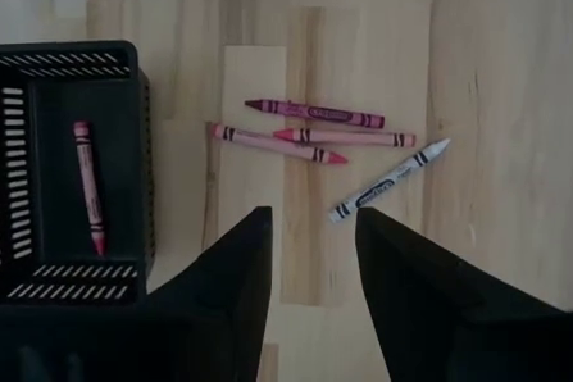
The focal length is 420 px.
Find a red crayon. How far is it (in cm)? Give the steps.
Position in the image: (81, 126)
Edge pixels: (80, 121), (100, 254)
Span in pixels = √((100 − 80)² + (254 − 121)²) = 134 px
True span ≈ 9.2 cm
Distance = focal length × true span ÷ span in pixels = 420 × 9.2 ÷ 134 = 28.8 cm
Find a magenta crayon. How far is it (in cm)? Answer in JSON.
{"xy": [286, 108], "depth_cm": 27.1}
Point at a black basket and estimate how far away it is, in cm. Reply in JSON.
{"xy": [27, 87], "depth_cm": 28.2}
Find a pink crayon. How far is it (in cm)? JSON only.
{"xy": [303, 136], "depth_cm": 27.1}
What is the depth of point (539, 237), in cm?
27.3
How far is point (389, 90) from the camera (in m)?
0.27
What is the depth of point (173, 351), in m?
0.04
